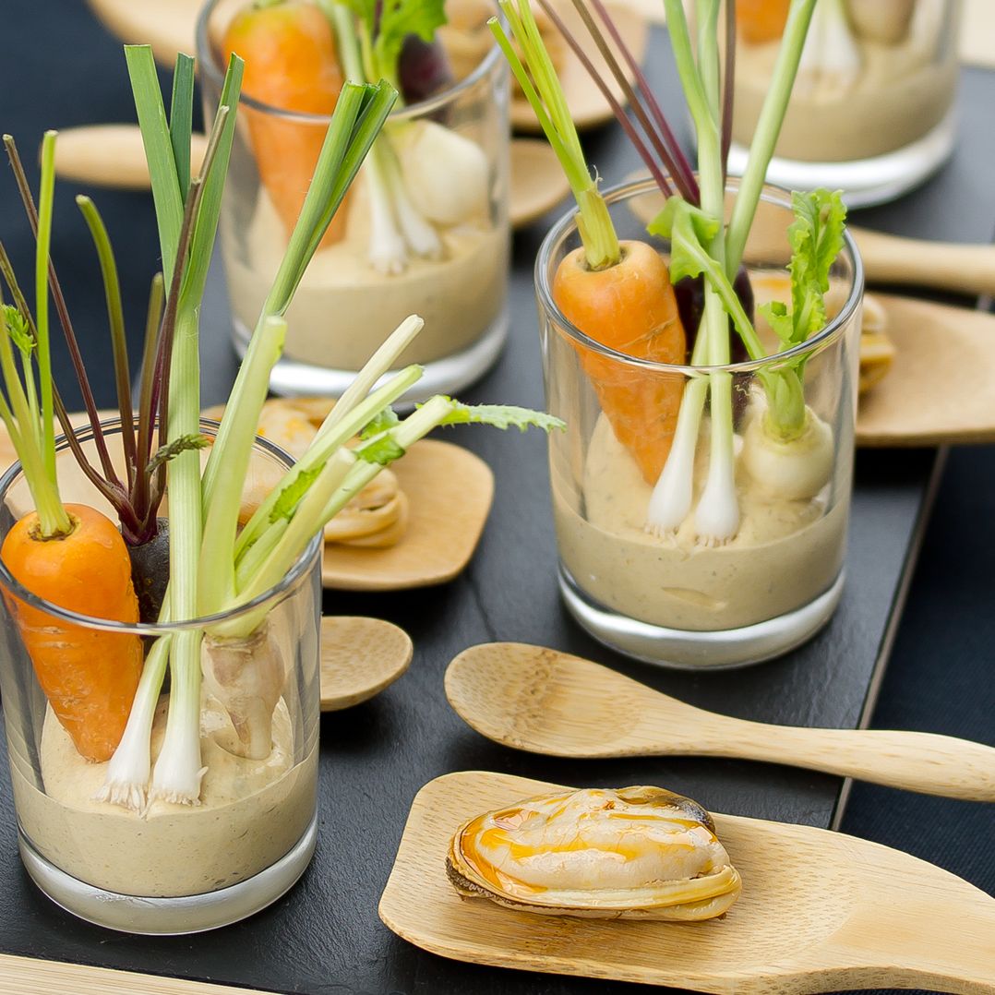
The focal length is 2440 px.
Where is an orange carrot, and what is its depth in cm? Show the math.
Location: (634, 332)
Edge pixels: (620, 243), (655, 480)
Apparent size = sqrt((655 - 620)**2 + (480 - 243)**2) = 240 px
Actual size ~ 4.2 cm
Depth = focal length * actual size / apparent size = 2440 * 4.2 / 240 = 42.7 cm
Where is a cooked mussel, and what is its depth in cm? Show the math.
Location: (597, 857)
Edge pixels: (449, 851), (735, 869)
Apparent size = sqrt((735 - 449)**2 + (869 - 851)**2) = 287 px
Actual size ~ 4.7 cm
Depth = focal length * actual size / apparent size = 2440 * 4.7 / 287 = 40.0 cm
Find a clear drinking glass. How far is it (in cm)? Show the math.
Location: (615, 490)
Edge pixels: (647, 180), (702, 665)
Apparent size = sqrt((702 - 647)**2 + (665 - 180)**2) = 488 px
Actual size ~ 8.9 cm
Depth = focal length * actual size / apparent size = 2440 * 8.9 / 488 = 44.5 cm
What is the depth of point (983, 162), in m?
0.594
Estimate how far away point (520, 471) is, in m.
0.512
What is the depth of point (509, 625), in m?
0.475
